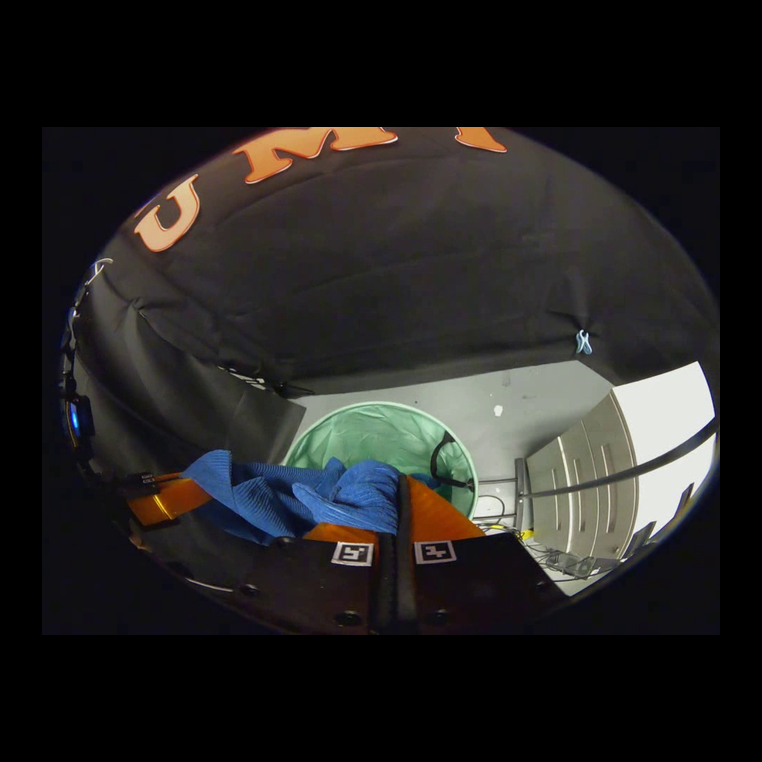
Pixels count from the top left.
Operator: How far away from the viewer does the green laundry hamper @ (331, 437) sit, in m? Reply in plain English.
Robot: The distance from the camera to the green laundry hamper @ (331, 437) is 0.516 meters.
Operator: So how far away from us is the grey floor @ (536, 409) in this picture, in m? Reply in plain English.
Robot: The grey floor @ (536, 409) is at a depth of 0.787 meters.
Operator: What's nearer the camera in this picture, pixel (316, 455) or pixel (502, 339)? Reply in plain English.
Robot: In the depth comparison of pixel (316, 455) and pixel (502, 339), the closer one is pixel (316, 455).
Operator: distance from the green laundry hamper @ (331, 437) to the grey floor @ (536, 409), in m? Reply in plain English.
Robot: The green laundry hamper @ (331, 437) and the grey floor @ (536, 409) are 0.819 meters apart.
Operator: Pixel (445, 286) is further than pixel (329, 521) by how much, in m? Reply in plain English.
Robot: The distance from the camera to pixel (445, 286) exceeds that to pixel (329, 521) by 0.504 meters.
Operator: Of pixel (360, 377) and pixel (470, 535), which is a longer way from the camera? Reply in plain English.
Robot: Between pixel (470, 535) and pixel (360, 377), the one that lies farther from the camera is pixel (360, 377).
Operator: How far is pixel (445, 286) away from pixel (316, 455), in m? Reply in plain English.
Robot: Taking depth into account, pixel (445, 286) and pixel (316, 455) are 0.627 meters apart.
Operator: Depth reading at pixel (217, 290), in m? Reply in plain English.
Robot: The camera's distance to pixel (217, 290) comes out to 0.508 meters.
